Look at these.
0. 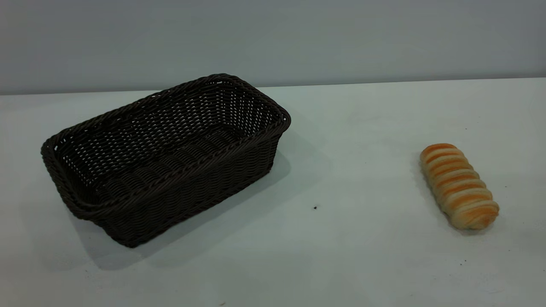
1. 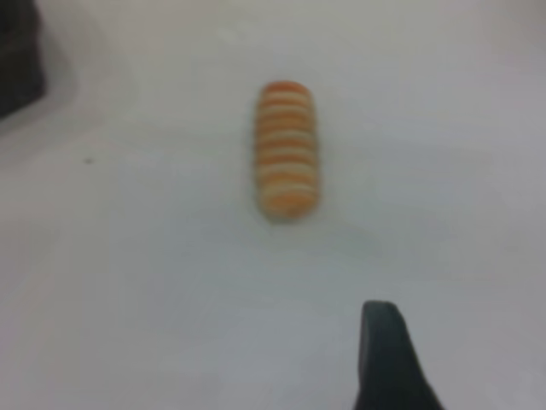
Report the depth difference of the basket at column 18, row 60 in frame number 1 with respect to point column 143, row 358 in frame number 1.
Roughly 73 mm.
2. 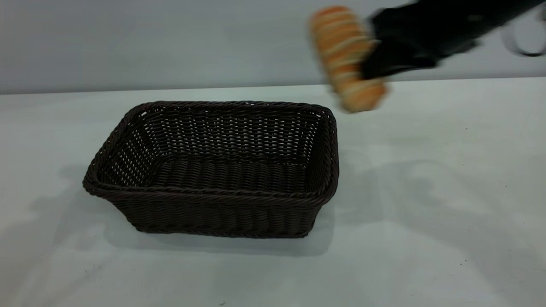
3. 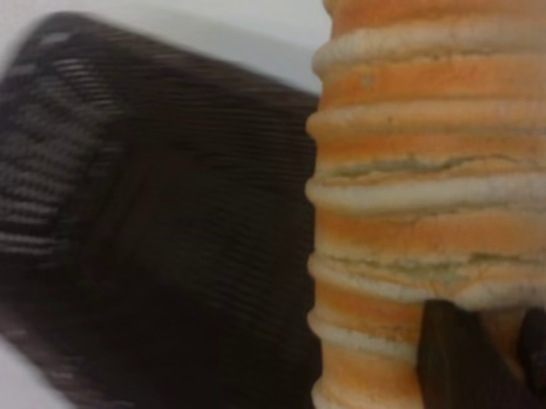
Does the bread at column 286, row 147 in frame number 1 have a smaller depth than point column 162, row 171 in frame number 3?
No.
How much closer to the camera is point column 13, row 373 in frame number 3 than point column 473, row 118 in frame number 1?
181 mm.
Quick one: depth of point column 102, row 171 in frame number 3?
Roughly 378 mm.
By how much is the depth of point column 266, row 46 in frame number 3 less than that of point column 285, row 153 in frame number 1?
116 mm.
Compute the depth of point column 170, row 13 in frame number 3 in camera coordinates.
Roughly 404 mm.
